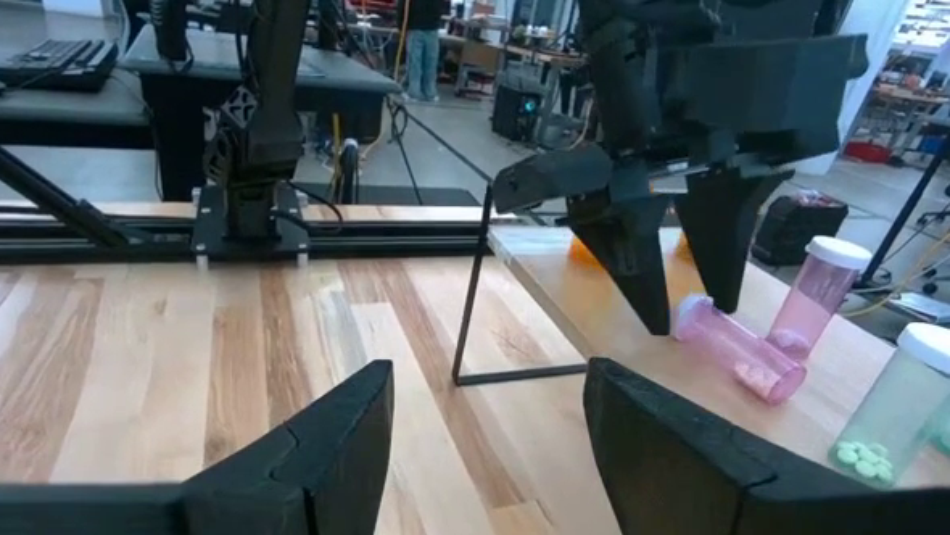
**Question:** Is the separation between the pink bottle at pixel (762, 369) and the tool tip below 10 centimetres?
**Answer:** Nope

**Question:** how far is the white cap at pixel (833, 250) away from the gripper tips
**Answer:** Approx. 24.2 centimetres

